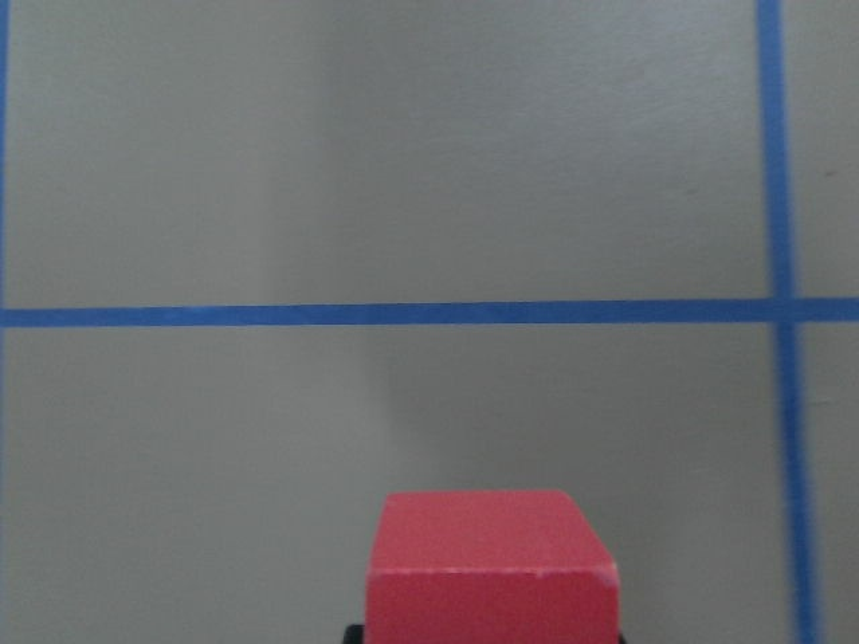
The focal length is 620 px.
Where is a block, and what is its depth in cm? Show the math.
Position in the image: (512, 566)
Opposite edges: (369, 567), (615, 567)
Apparent span = 615 − 369 = 246 px
True span ≈ 4.9 cm
Distance from the camera = focal length × true span ÷ apparent span = 620 × 4.9 ÷ 246 = 12.3 cm
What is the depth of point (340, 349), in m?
0.298
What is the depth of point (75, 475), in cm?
32.5
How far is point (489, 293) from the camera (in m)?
0.285
